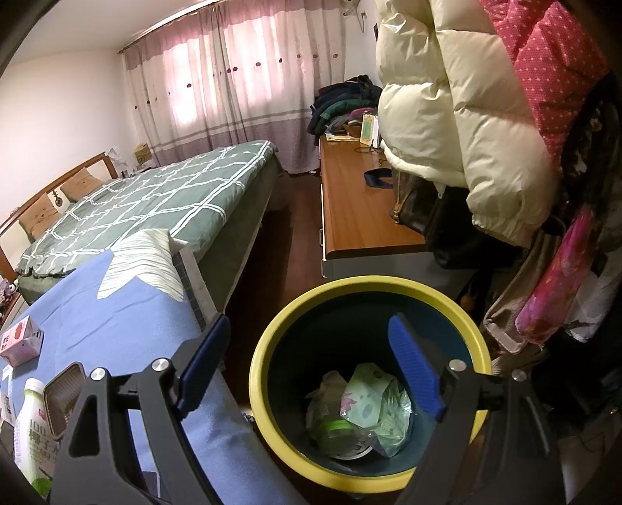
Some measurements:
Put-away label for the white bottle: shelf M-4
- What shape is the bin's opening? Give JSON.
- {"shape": "round"}
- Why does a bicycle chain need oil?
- Oil reduces friction and wear and helps prevent rust.
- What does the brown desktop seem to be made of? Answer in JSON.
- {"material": "wood"}
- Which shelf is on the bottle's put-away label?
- Shelf M-4
- Between the spot at column 150, row 243 and the yellow-rimmed bin near column 388, row 287, what's the distance?
- Around 13.1 inches
- How much distance separates the camera from the spot at column 150, row 243?
- Around 11.7 inches
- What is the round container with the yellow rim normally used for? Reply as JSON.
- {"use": "holding trash"}
